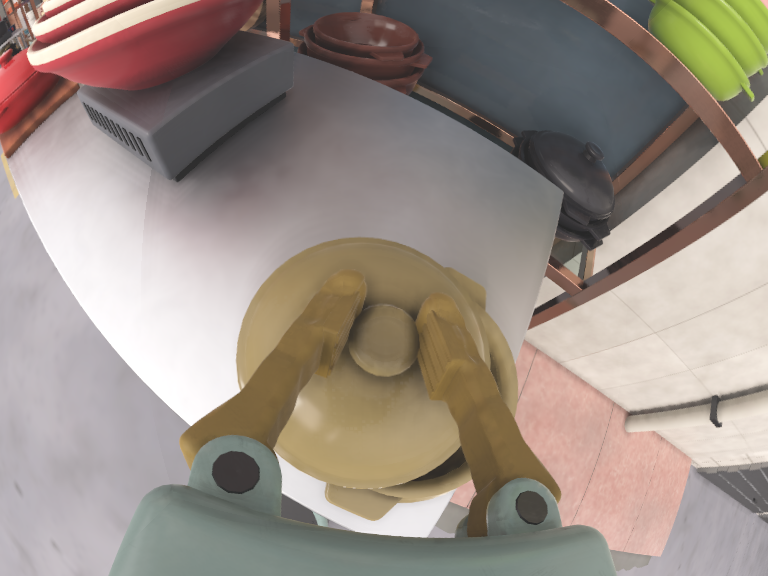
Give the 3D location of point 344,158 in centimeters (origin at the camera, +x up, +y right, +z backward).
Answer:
(15.3, -4.7, -34.2)

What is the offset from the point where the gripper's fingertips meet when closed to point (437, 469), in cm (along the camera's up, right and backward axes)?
(-13.6, 4.1, -8.2)

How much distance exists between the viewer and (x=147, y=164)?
26.7 cm

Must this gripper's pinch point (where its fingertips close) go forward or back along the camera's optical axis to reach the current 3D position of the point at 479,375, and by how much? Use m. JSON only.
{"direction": "back", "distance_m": 0.039}

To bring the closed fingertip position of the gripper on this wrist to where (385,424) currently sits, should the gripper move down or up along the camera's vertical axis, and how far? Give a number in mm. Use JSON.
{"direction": "down", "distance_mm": 52}

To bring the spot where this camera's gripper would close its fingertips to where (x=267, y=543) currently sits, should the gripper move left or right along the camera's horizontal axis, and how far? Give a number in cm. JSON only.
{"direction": "left", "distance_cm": 1.8}

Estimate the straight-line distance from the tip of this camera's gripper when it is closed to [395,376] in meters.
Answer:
0.03

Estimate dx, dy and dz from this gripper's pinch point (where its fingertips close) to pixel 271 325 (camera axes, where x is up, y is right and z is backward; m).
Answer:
(-0.008, -0.058, -0.010)

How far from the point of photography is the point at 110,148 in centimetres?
28.9

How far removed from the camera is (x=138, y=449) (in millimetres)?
818

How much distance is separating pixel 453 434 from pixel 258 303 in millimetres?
126

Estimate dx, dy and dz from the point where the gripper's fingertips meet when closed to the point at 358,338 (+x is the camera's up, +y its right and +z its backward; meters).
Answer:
(-0.010, -0.013, 0.012)

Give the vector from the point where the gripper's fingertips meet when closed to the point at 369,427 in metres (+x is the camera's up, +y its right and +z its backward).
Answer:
(-0.053, -0.009, 0.006)

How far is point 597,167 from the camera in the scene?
0.49 metres

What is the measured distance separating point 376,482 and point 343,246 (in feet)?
0.43

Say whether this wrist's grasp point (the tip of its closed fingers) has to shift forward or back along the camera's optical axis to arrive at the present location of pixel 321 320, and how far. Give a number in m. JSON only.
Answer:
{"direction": "back", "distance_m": 0.037}

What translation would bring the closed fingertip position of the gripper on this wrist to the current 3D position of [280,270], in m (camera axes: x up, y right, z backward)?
(0.020, -0.062, -0.036)

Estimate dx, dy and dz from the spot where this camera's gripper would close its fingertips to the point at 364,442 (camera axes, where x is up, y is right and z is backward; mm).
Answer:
(-61, -11, 6)

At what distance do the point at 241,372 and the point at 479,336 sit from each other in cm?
13.3

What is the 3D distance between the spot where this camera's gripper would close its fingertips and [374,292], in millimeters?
19
